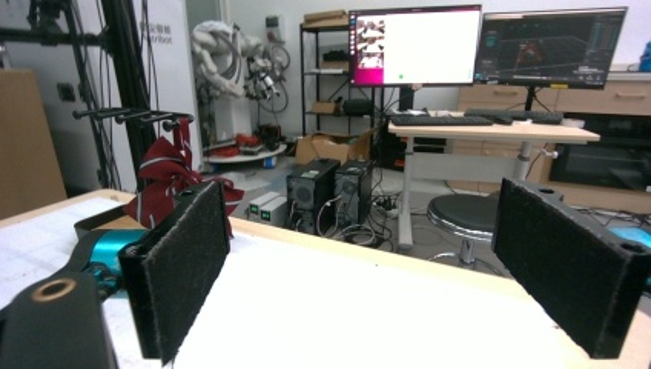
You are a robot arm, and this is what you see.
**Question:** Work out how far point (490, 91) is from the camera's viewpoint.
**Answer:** ~224.1 cm

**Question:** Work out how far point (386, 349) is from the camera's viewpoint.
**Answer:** ~31.1 cm

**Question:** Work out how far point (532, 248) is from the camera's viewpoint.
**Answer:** ~8.6 cm

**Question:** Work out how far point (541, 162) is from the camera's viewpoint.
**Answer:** ~225.4 cm

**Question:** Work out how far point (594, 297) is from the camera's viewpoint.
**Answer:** ~6.6 cm

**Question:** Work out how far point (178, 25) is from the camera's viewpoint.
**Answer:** ~220.7 cm

